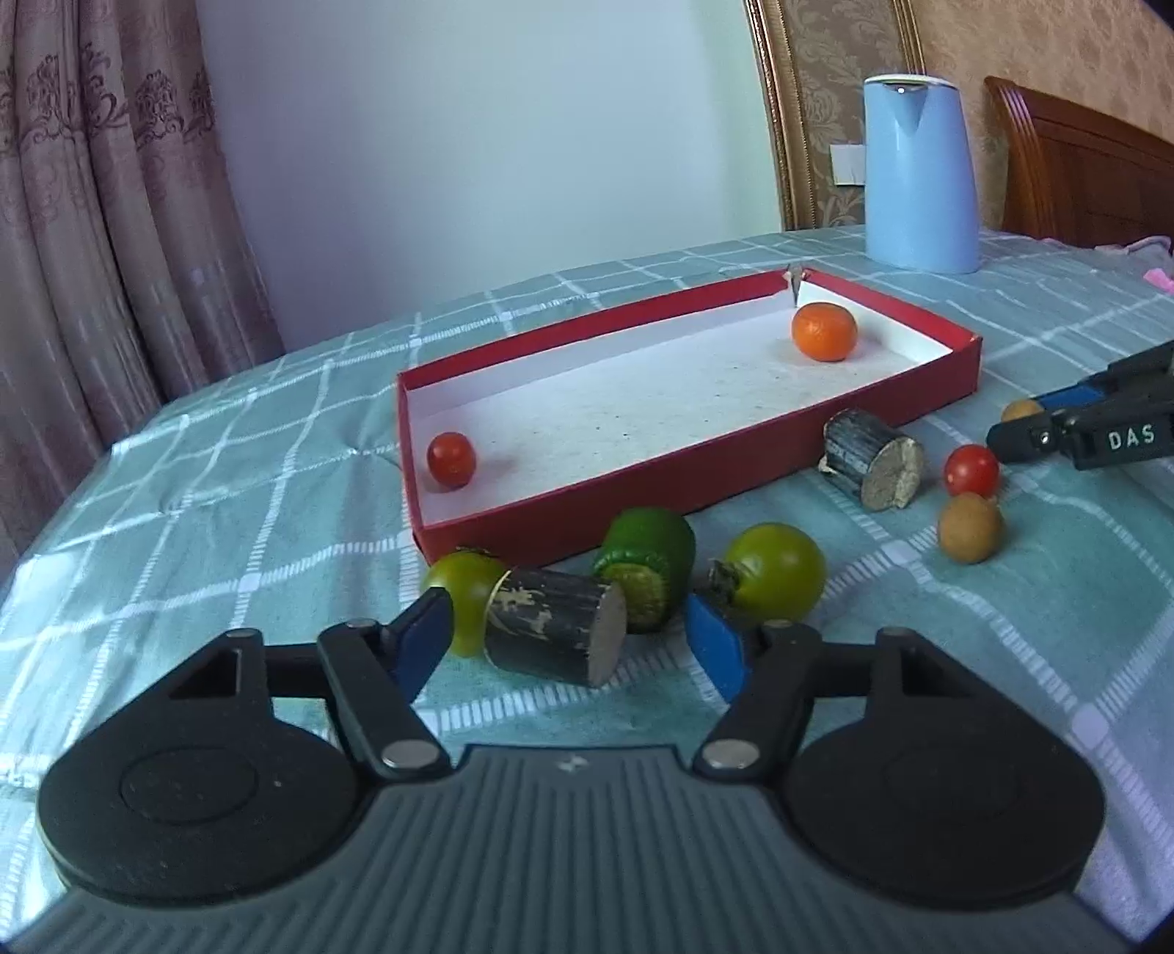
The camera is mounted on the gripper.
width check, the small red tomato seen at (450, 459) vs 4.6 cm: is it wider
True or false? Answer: false
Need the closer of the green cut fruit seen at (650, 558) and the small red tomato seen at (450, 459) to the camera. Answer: Checking the green cut fruit seen at (650, 558) against the small red tomato seen at (450, 459), the one with less depth is the green cut fruit.
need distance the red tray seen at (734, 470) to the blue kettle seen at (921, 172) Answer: The distance of the red tray seen at (734, 470) from the blue kettle seen at (921, 172) is about 50.0 cm.
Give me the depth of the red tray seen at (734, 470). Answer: Measured from the camera, the red tray seen at (734, 470) is 21.5 cm away.
